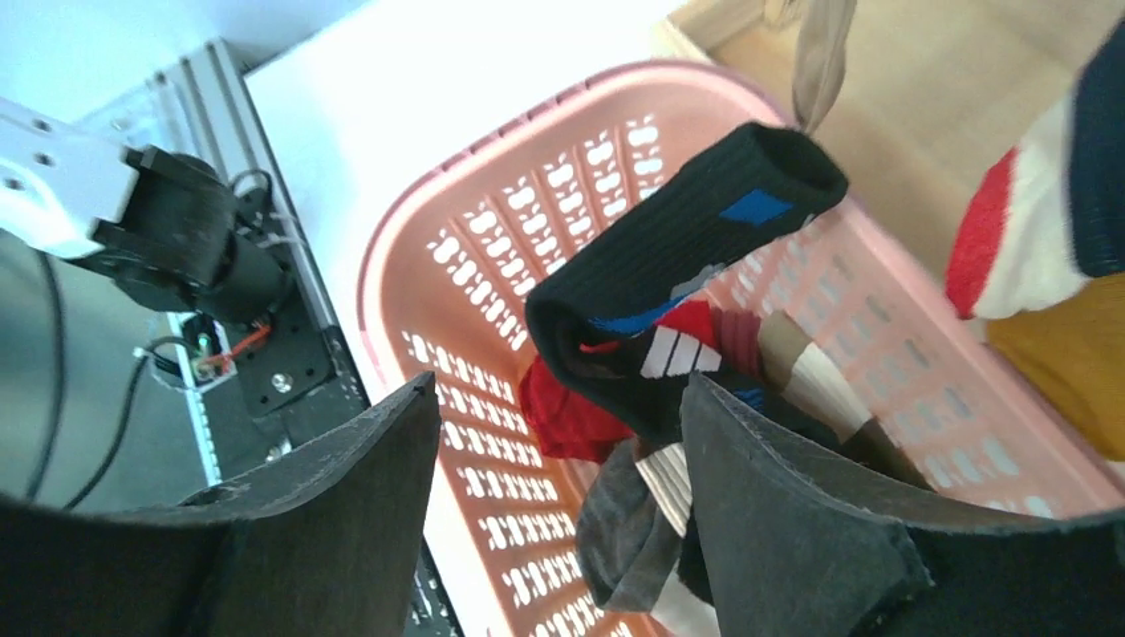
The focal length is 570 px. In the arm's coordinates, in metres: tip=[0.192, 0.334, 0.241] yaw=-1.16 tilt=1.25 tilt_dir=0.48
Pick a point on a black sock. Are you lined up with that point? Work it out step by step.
Black sock: pixel (691, 226)
Where the gripper would land if lowered vertically: (631, 460)
Gap right in the image ≈ 0.037 m
Gap up in the image ≈ 0.060 m
Image right, in the arm's axes = (cos(yaw), sin(yaw)) = (cos(-1.16), sin(-1.16)) = (0.399, -0.917)
Image up, in the arm's axes = (-sin(yaw), cos(yaw)) = (0.917, 0.399)
Move = gap right × image right + gap up × image up = 0.037 × (0.399, -0.917) + 0.060 × (0.917, 0.399) = (0.070, -0.010) m
New position = tip + move = (0.192, 0.334) + (0.070, -0.010) = (0.262, 0.324) m
Length of the move = √(0.070² + (-0.010)²) = 0.071 m
Lined up (within 0.02 m)? 0.071 ≥ 0.02, so no
